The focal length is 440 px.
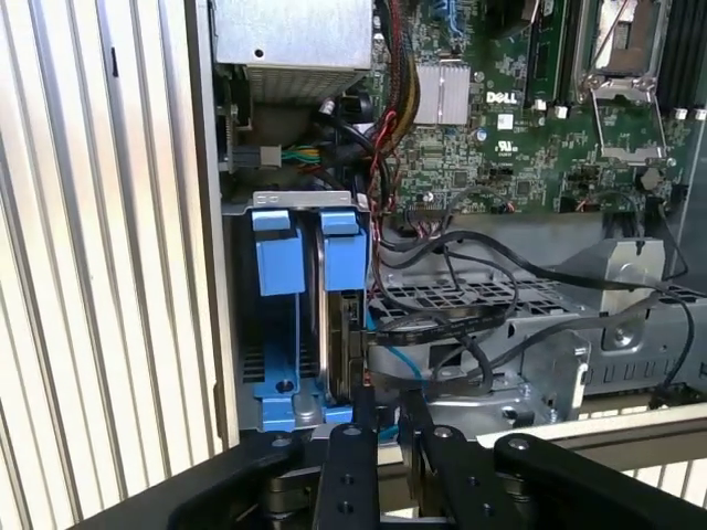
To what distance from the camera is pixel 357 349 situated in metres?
0.23

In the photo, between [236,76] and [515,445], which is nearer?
[515,445]

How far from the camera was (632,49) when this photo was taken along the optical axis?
1.162 ft

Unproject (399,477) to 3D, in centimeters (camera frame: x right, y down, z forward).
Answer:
(2.5, 10.9, 23.0)

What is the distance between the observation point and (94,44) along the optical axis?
29.2 centimetres

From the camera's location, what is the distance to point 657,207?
1.309 ft

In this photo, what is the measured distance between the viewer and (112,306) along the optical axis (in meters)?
0.34

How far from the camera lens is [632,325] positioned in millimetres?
328

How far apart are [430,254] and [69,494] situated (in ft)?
1.20

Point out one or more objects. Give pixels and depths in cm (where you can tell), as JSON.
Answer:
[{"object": "disk", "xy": [345, 331], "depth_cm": 22.1}, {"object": "perforated cage", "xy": [453, 298], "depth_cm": 34.4}, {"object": "black cables", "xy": [488, 241]}]

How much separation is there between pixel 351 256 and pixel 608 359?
244mm

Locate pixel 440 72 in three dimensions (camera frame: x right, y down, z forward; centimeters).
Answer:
(6.4, -14.6, 32.0)

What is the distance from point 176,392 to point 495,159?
326 mm

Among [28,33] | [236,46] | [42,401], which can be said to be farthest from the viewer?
[42,401]

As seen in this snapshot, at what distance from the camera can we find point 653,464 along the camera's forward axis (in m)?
0.27

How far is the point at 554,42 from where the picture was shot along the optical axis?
0.32m

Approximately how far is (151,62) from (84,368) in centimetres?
23.7

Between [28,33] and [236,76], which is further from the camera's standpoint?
[28,33]
